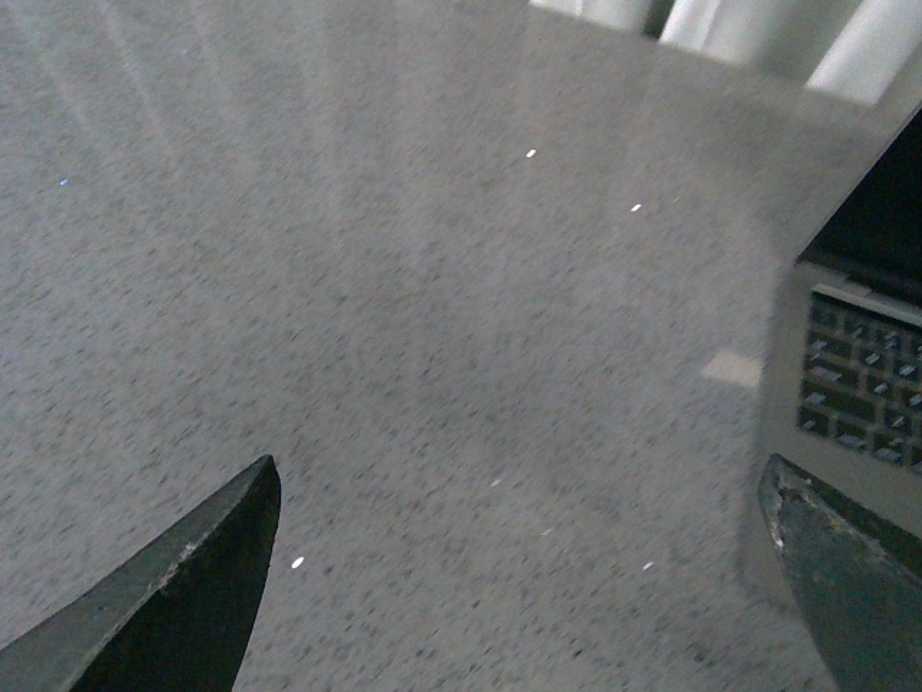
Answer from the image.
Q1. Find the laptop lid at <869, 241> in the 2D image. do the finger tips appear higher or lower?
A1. lower

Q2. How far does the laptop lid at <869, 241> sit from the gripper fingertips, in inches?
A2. 13.4

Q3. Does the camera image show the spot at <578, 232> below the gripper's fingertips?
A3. no

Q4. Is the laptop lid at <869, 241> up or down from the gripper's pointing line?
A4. down

